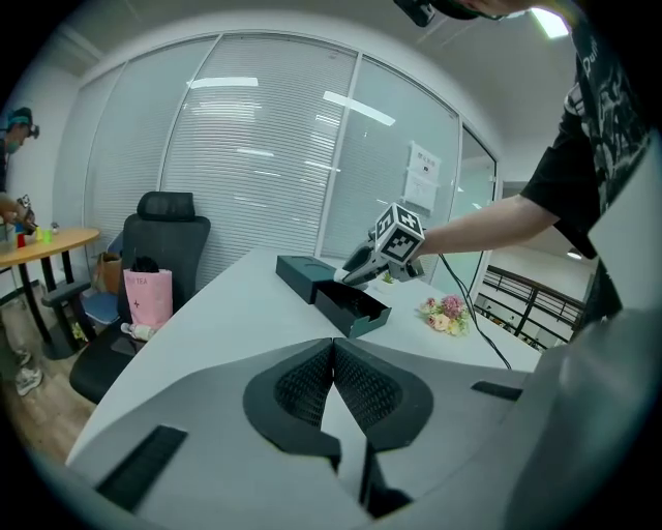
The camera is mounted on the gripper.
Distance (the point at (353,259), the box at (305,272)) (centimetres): 14.1
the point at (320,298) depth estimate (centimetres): 38.1
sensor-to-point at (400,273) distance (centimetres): 31.3
